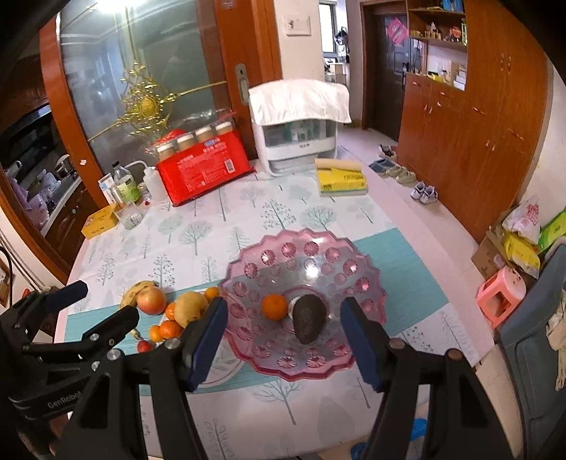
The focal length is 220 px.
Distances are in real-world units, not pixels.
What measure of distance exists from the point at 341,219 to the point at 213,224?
33.7cm

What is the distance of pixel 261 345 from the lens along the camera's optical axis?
1.019ft

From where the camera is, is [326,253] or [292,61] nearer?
[326,253]

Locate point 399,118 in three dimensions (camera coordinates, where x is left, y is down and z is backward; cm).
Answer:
(-154.7, -167.6, -223.9)

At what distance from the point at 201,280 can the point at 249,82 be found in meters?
0.650

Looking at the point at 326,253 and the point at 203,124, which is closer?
the point at 326,253

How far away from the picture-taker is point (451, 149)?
1.267m

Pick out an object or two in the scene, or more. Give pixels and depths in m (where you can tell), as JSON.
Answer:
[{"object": "apple", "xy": [151, 300], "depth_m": 0.361}, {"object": "wooden cabinet", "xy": [478, 142]}, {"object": "pink stool", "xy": [501, 295]}, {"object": "dark avocado", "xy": [309, 323], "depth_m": 0.315}, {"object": "pear", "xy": [189, 309], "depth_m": 0.334}, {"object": "pink plastic fruit bowl", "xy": [318, 244], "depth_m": 0.415}]

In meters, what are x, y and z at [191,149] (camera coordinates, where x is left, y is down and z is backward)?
(0.279, -0.285, -0.569)

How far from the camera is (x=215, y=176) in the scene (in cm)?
63.8

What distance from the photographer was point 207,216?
1.920ft

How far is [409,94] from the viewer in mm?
1443

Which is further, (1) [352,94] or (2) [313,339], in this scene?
(1) [352,94]

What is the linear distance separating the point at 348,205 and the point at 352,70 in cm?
311.9

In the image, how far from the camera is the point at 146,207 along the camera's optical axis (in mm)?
669

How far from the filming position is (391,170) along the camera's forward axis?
6.274 feet

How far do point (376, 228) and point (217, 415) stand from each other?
521 millimetres

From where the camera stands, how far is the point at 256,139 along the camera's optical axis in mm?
633
